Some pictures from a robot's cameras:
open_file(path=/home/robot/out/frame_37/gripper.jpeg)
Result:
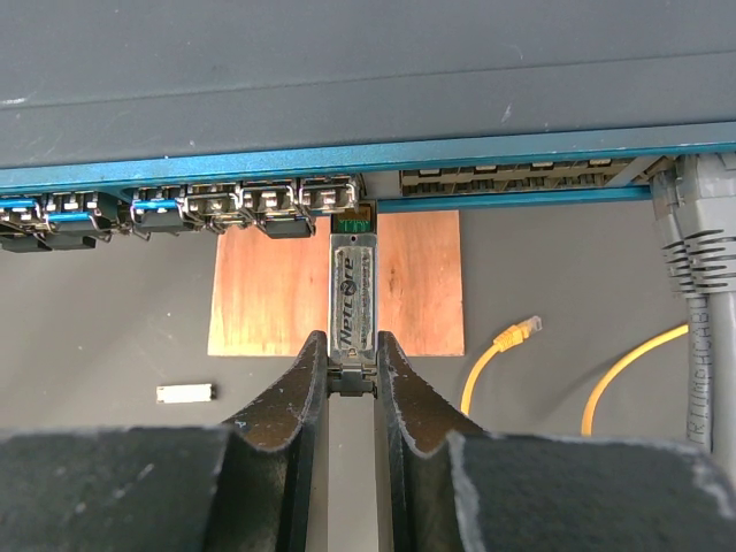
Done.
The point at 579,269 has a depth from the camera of 38.0 cm.
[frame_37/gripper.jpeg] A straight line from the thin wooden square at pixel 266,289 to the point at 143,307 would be 12.7 cm long.
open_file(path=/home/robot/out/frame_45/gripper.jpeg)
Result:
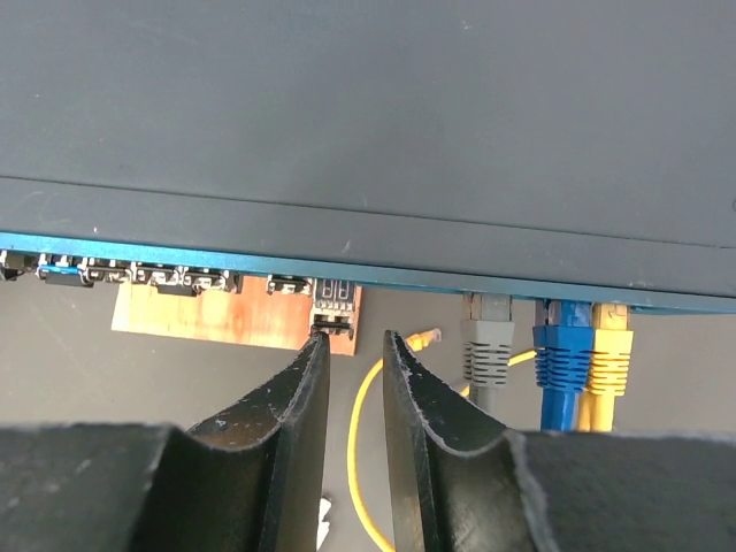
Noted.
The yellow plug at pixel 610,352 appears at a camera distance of 15.0 cm.
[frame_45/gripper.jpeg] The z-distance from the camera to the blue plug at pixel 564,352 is 14.9 cm.
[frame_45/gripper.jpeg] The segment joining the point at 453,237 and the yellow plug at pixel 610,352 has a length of 6.8 cm.
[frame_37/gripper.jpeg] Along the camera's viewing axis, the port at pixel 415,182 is 12.0 cm out.
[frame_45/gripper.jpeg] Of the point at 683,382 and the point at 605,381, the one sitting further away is the point at 683,382.
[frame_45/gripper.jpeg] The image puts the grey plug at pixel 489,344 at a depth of 14.8 cm.
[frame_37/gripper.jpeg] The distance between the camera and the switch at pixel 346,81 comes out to 10.4 cm.
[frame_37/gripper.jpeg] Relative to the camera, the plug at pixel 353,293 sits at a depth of 12.3 cm.
